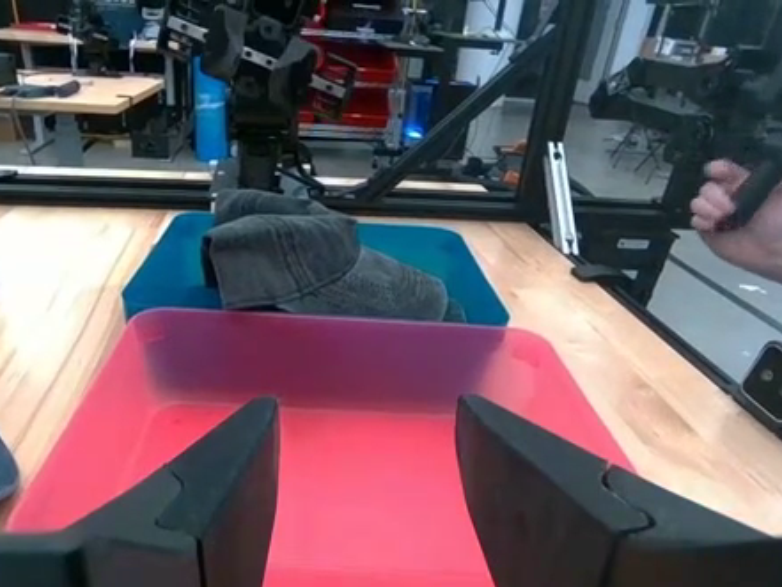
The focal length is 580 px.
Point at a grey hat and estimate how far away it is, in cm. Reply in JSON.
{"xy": [291, 263], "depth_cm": 35.6}
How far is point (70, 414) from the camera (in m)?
0.369
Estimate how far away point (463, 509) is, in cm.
31.3
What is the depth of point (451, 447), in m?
0.358
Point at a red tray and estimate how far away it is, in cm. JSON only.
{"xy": [375, 564], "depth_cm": 27.8}
